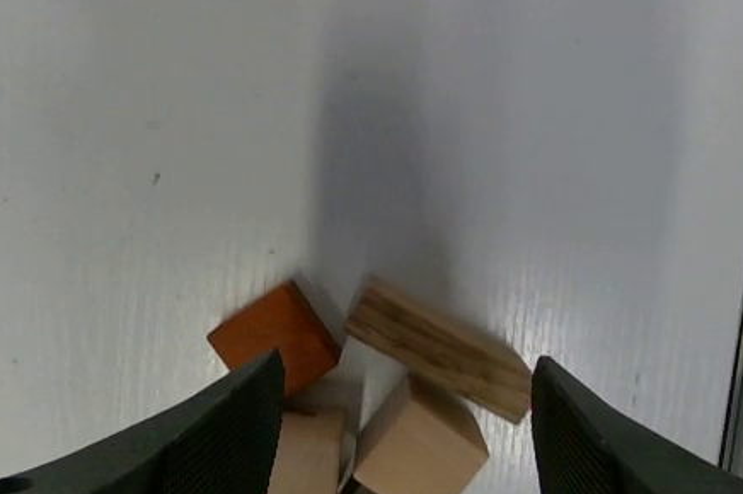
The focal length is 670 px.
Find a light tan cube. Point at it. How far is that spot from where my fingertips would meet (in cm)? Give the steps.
Where the fingertips would meet: pixel (403, 364), depth ~ 14.9 cm
Light tan cube: pixel (423, 450), depth ~ 19.5 cm
Forward = object depth - fingertip depth = 19.5 - 14.9 = 4.6 cm
Right of the fingertips ~ 0.4 cm
Down from the fingertips ~ 3.1 cm
Total distance = sqrt(forward**2 + right**2 + down**2) = sqrt(4.6**2 + 0.4**2 + 3.1**2) = 5.6 cm
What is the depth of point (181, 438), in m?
0.093
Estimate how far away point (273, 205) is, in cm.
21.0
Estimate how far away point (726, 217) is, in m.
0.221
